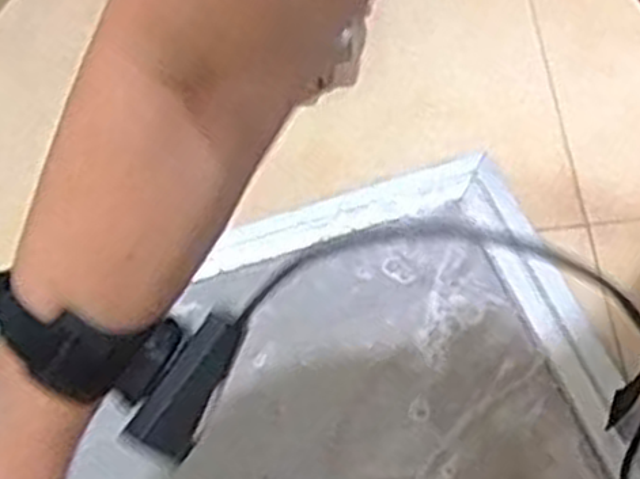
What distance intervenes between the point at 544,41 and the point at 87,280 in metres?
0.578

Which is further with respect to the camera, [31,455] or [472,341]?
[472,341]

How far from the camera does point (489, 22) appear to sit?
87.8 centimetres

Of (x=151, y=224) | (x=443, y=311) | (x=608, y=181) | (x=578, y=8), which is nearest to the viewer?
(x=151, y=224)

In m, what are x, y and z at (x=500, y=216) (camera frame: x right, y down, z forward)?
(0.137, -0.017, 0.763)

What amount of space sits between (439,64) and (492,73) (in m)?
0.047

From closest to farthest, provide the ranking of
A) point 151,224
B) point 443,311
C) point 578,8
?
point 151,224 → point 443,311 → point 578,8

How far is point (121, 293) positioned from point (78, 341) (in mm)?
27

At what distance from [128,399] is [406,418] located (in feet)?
0.893

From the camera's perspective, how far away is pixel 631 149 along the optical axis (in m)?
0.809

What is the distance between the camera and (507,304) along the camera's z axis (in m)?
0.718

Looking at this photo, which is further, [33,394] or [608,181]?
[608,181]

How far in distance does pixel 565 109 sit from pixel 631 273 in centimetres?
17.2

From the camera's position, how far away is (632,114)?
83.1cm

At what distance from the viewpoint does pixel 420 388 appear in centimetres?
68.7

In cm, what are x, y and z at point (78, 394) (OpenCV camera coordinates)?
(-10.1, 6.5, 43.0)

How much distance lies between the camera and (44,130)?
944 millimetres

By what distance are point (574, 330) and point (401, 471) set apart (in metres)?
0.158

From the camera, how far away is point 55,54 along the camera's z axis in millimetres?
986

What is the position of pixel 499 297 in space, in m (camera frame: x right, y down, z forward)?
(0.129, 0.042, 0.721)

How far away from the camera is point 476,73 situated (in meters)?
0.866

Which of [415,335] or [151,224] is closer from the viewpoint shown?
[151,224]

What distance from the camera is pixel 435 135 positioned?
0.844m
